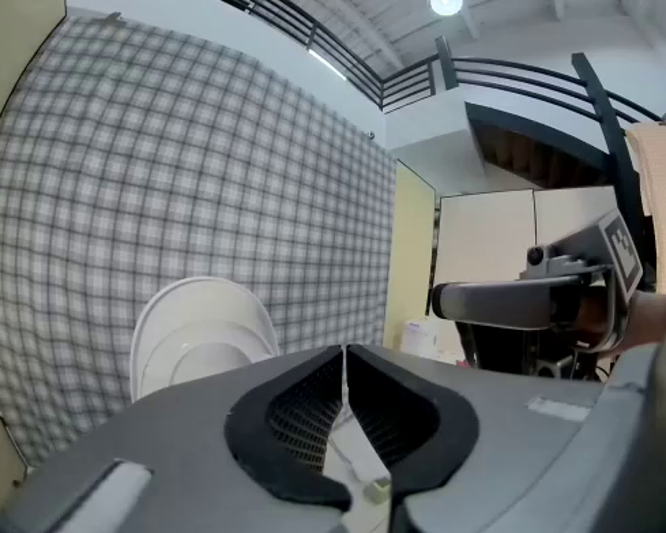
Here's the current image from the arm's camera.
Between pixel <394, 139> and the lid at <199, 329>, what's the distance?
2.489 m.
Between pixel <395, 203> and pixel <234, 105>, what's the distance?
1.064 m.
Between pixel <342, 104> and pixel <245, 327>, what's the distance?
2.061 m.
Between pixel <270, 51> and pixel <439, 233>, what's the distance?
2.185 m.
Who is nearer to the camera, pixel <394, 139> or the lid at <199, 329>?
The lid at <199, 329>.
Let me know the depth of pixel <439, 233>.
1.817 m.
